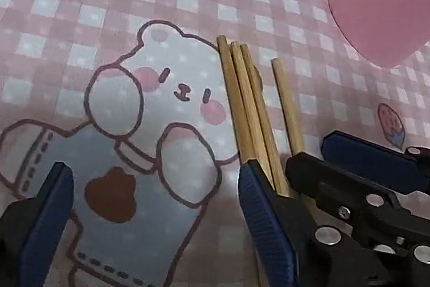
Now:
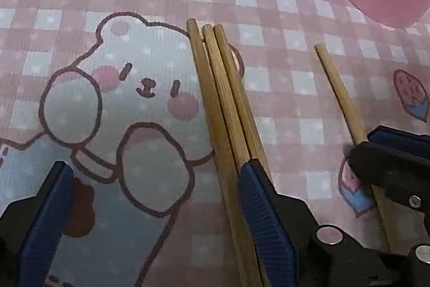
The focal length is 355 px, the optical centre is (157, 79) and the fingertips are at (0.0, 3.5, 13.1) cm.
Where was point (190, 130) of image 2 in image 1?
[218, 133]
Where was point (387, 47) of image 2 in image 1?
[374, 83]
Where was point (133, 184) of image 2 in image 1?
[170, 177]
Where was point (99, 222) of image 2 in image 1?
[140, 209]
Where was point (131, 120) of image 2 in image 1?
[169, 119]
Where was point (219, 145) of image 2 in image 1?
[244, 149]
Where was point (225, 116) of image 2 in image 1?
[249, 124]
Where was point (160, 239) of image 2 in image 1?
[192, 227]
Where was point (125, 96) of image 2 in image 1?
[164, 98]
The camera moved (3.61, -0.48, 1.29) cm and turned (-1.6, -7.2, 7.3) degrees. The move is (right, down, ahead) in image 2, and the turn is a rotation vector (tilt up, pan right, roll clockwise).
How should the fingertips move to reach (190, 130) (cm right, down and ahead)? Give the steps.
Match in image 1: (218, 133)
Lens distortion: small
Without the rotation = (218, 133) rotated by (1.6, 7.2, -7.3) degrees = (271, 113)
Parallax in x = 271 - 190 = 81 px
Pixels from centre = 271 - 157 = 114 px
Depth = (focal length * move right - pixels from centre * move ahead) / parallax = (355 * 3.61 - 114 * 1.29) / 81 = (1281.55 - 147.06) / 81 = 1134.49 / 81 = 14.0 cm
Right of the camera = (x - centre x) * depth / focal length = (190 - 157) * 14.0 / 355 = 1.3 cm
Down from the camera = (y - centre y) * depth / focal length = (130 - 79) * 14.0 / 355 = 2.0 cm
From the fingertips = (right, down, depth) - fingertips = (1.3, 2.0, 14.0) - (0.0, 3.5, 13.1) = (1.3, -1.5, 0.9) cm
Is that point where the fingertips would close? maybe
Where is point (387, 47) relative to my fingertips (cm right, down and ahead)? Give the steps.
Match in image 1: (374, 83)
Lens distortion: large, but it mostly cancels out here
Without the rotation = (374, 83) rotated by (1.6, 7.2, -7.3) degrees = (439, 40)
Parallax in x = 439 - 387 = 52 px
Pixels from centre = 439 - 157 = 282 px
Depth = (focal length * move right - pixels from centre * move ahead) / parallax = (355 * 3.61 - 282 * 1.29) / 52 = (1281.55 - 363.78) / 52 = 917.77 / 52 = 17.6 cm
Right of the camera ≈ 13.6 cm
Down from the camera ≈ -1.9 cm
From the fingertips = (right, down, depth) - fingertips = (13.6, -1.9, 17.6) - (0.0, 3.5, 13.1) = (13.6, -5.4, 4.5) cm
Is that point where the fingertips would close? no
